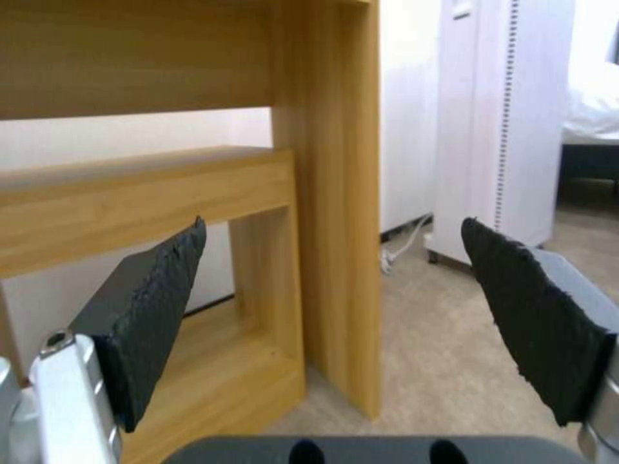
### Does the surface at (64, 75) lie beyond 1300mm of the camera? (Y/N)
N

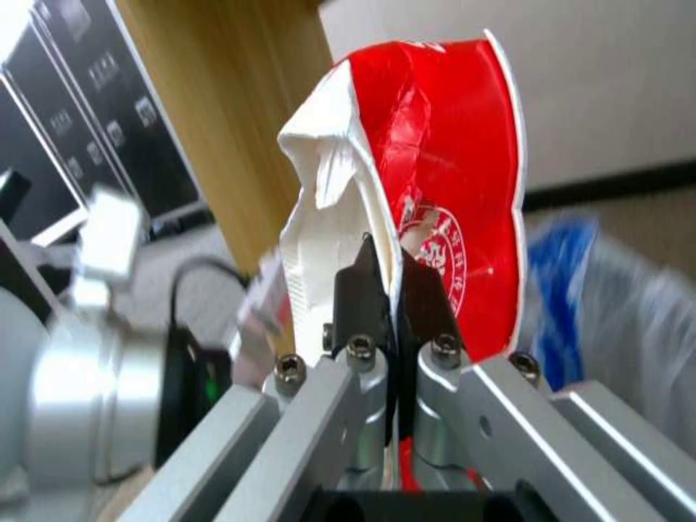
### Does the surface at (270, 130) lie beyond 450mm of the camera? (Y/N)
Y

